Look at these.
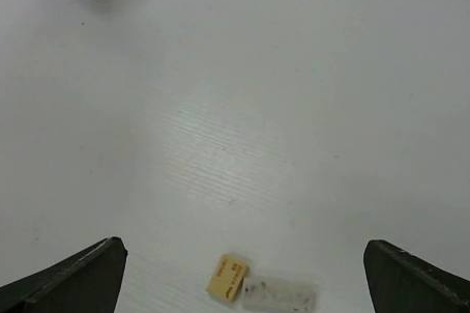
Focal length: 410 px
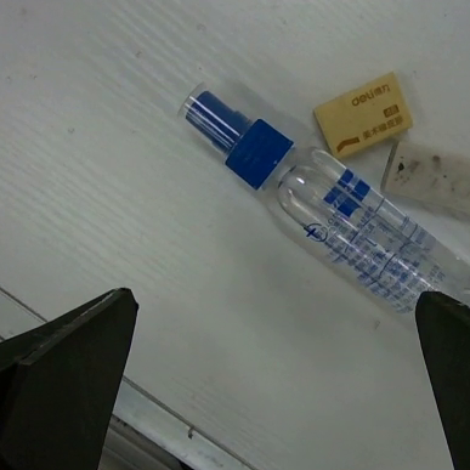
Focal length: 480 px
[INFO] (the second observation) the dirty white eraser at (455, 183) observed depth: 7 inches
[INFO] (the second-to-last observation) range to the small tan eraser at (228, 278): 12 inches
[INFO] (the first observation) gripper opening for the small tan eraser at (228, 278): 1 inch
